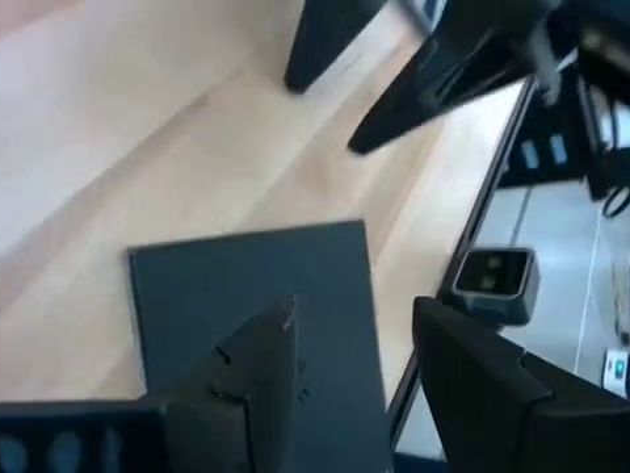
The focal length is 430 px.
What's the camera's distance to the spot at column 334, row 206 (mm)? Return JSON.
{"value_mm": 238}
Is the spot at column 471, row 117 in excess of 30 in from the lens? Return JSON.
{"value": false}
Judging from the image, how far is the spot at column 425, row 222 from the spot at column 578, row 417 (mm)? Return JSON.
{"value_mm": 253}
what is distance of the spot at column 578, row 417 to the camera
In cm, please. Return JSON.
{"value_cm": 5}
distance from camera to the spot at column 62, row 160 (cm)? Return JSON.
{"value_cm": 14}
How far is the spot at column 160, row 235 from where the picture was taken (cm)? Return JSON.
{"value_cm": 17}
